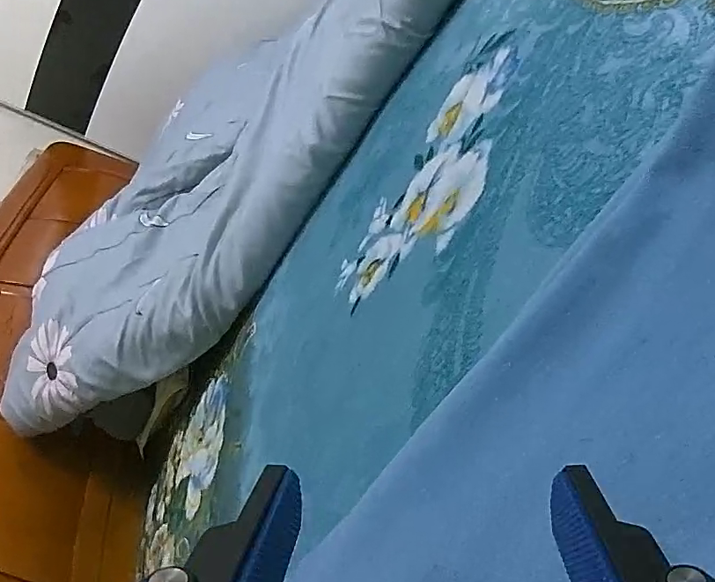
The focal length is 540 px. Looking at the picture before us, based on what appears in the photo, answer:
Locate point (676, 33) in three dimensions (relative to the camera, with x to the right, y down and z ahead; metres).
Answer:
(0.144, -0.126, 0.201)

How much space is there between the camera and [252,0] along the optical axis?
5.000 feet

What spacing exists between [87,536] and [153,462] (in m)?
0.19

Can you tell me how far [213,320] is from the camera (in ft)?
2.27

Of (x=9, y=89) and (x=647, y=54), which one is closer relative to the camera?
(x=647, y=54)

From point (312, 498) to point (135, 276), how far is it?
1.898 feet

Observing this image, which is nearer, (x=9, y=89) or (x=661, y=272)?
(x=661, y=272)

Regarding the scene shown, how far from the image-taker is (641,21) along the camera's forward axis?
22.7 centimetres

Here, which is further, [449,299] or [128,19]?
[128,19]

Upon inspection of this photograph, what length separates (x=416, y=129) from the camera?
43.5cm

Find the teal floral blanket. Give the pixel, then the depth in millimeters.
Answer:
(469, 23), 428 millimeters

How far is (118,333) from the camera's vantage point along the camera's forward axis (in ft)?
2.41

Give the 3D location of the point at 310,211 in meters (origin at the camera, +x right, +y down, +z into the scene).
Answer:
(-0.053, -0.089, 0.601)

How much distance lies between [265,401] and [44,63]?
1.77 m

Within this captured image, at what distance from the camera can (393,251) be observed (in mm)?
387

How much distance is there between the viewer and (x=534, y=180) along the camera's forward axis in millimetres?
263

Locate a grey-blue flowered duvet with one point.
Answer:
(267, 102)

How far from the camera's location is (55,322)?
0.80m

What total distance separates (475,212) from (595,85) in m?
0.10
